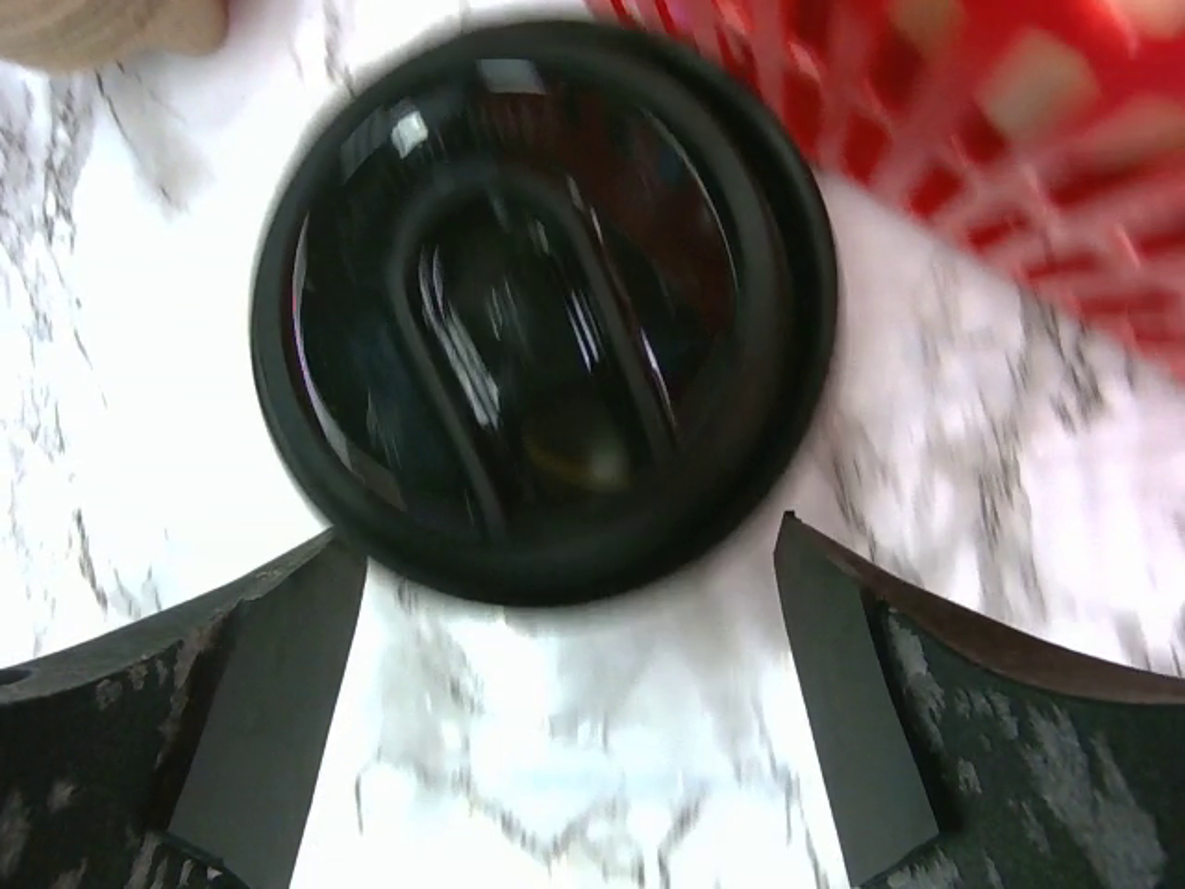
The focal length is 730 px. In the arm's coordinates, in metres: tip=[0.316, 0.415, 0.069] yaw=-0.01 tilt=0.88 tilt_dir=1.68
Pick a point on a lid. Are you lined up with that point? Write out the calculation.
Lid: at (547, 306)
Where the gripper would land, going straight down: (567, 544)
Error right in the picture ≈ 0.007 m, after correcting for the viewing angle (in raw pixels, the point is left of the landing spot)
Error up in the picture ≈ 0.038 m
Picture right, in the arm's axes = (cos(yaw), sin(yaw)) = (cos(-0.01), sin(-0.01)) = (1.000, -0.010)
Picture up, in the arm's axes = (-sin(yaw), cos(yaw)) = (0.010, 1.000)
Move = error right × picture right + error up × picture up = 0.007 × (1.000, -0.010) + 0.038 × (0.010, 1.000) = (0.007, 0.038) m
Goal = tip + move = (0.316, 0.415) + (0.007, 0.038) = (0.323, 0.453) m
Length of the move = √(0.007² + 0.038²) = 0.039 m
Lined up (within 0.02 m)? 0.039 ≥ 0.02, so no
